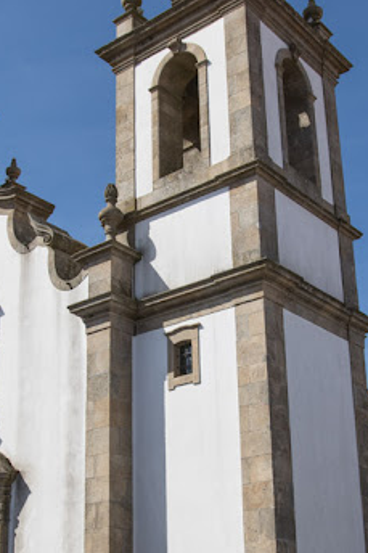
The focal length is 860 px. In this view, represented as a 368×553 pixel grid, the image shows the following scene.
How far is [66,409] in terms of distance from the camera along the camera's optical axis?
1651 centimetres

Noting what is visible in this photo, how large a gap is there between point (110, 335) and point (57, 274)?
266cm

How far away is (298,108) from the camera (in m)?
19.5

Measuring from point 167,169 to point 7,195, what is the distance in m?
4.24

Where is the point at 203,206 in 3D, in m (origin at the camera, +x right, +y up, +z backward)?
(0.36, 1.32, -16.55)

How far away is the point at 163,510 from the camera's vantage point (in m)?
14.8

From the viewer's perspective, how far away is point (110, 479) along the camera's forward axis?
1491 cm

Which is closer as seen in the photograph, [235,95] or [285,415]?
[285,415]

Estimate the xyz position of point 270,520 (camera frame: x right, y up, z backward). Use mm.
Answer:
(1359, -3791, -13073)

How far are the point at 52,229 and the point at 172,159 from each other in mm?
3022

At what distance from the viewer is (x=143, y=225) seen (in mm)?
17563

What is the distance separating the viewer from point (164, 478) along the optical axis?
1495 cm

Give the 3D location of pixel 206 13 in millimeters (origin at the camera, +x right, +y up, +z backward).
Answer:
(455, 5364, -18248)

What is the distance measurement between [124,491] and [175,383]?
2.16 meters

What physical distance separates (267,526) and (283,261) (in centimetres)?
519

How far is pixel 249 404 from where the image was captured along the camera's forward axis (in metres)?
14.1

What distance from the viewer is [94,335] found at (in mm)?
16441

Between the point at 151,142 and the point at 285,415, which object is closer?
the point at 285,415

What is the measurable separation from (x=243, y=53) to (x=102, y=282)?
5.22 meters

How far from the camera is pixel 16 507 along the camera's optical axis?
16.7 metres
